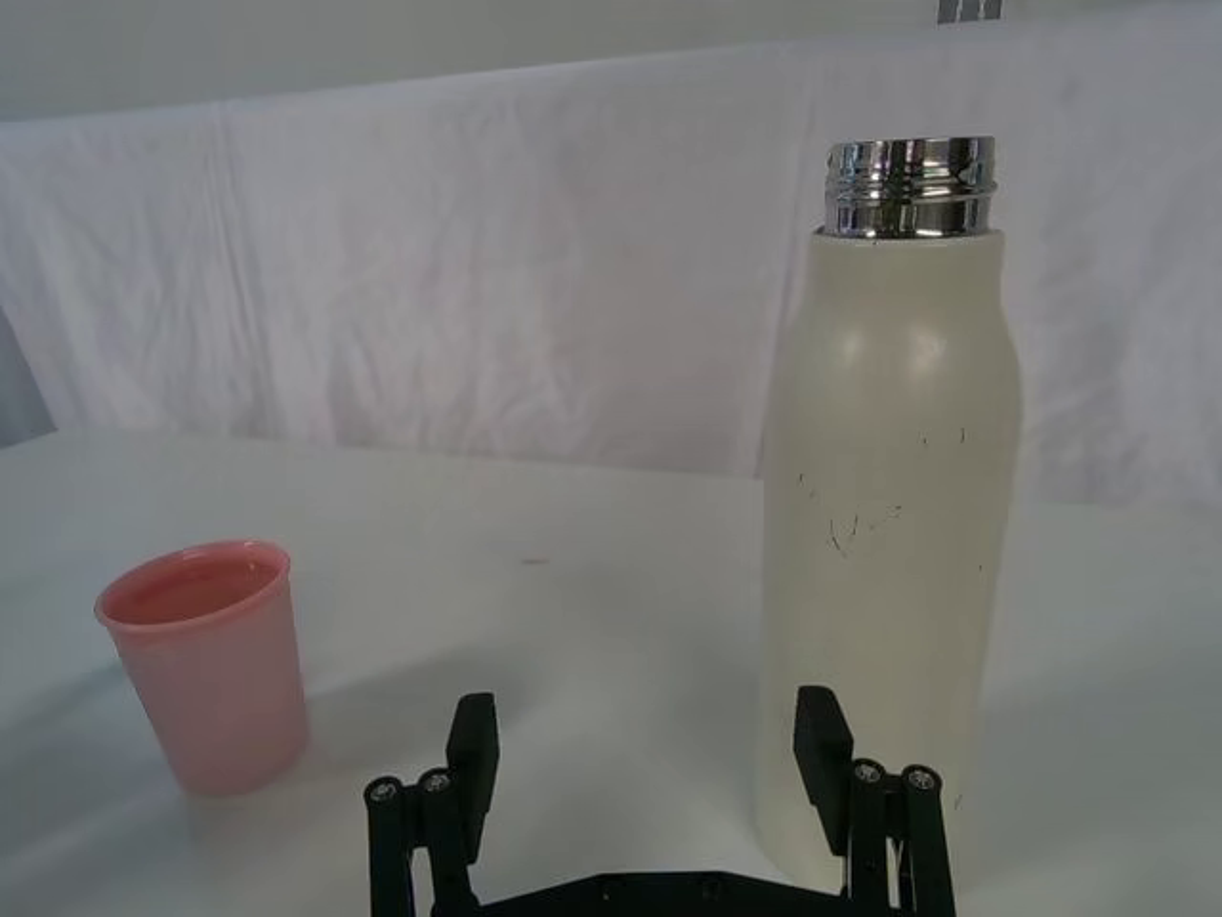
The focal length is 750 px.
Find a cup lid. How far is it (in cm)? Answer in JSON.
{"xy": [913, 190], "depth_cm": 18.5}
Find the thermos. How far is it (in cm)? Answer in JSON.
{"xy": [888, 518], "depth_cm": 19.8}
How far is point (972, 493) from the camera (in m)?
0.198
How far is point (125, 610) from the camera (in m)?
0.278
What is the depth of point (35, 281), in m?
0.845
